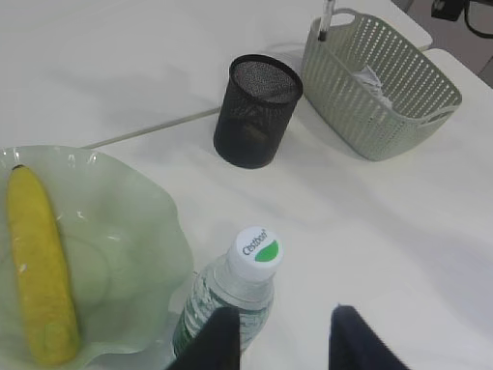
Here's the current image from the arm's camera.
If objects were handed over in order from the top of the image to the bottom, which of the banana or the bottle cap located at x=255, y=251 would be handed over last? -> the banana
If you moved each item into the custom-cut foam slot meant for the other, which would drop in easily, the bottle cap located at x=255, y=251 or the basket located at x=378, y=130? -> the bottle cap
Which horizontal direction in the image must a gripper holding the banana go to deliver it to the bottle cap located at x=255, y=251, left or right? -> right
Shooting from very close at one fixed distance, which of the basket located at x=378, y=130 or the bottle cap located at x=255, y=251 would need fewer photos stitched together to cover all of it? -> the bottle cap
If a tool sweeps the bottle cap located at x=255, y=251 leftward in the camera image, does the bottle cap located at x=255, y=251 get closer to the banana? -> yes
